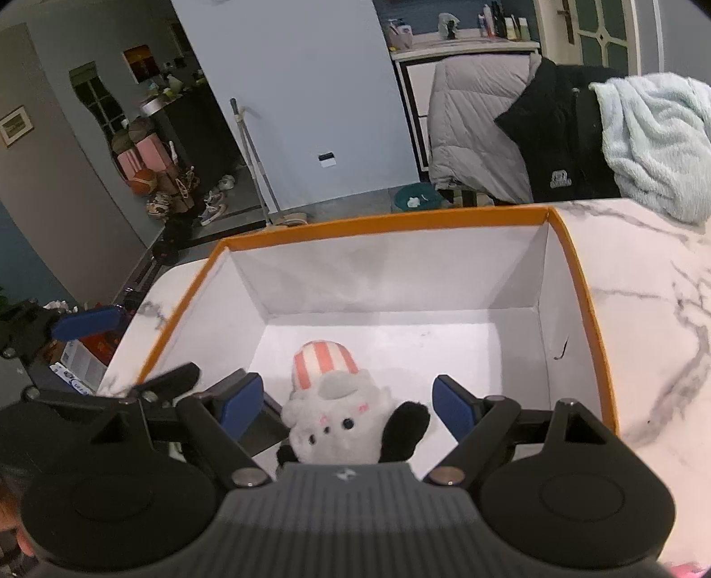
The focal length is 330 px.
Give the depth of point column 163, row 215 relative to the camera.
2305 millimeters

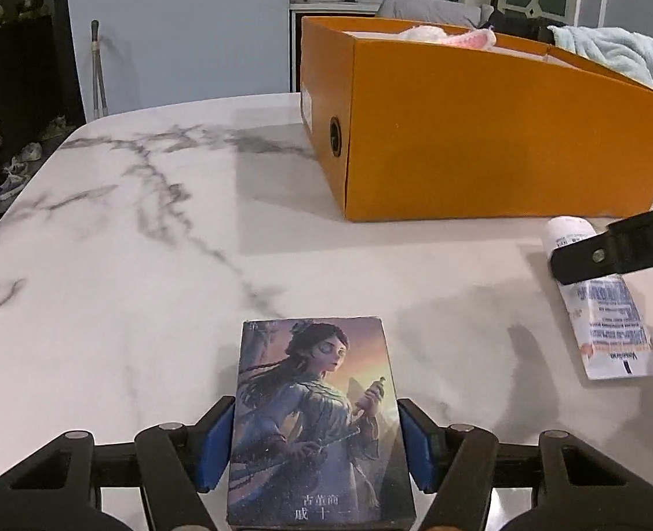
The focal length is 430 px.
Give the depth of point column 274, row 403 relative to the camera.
134 millimeters

